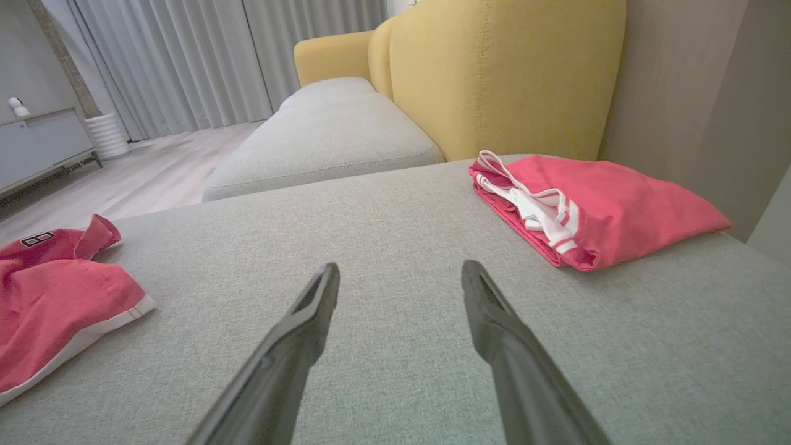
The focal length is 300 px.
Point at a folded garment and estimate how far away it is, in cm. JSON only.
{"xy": [618, 204], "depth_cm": 25.2}
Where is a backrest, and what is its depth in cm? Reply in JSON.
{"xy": [507, 68], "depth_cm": 54.0}
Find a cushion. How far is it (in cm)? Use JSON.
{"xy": [396, 204], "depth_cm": 35.1}
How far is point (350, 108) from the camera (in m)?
1.073
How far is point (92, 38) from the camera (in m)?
2.864
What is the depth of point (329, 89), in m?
1.811
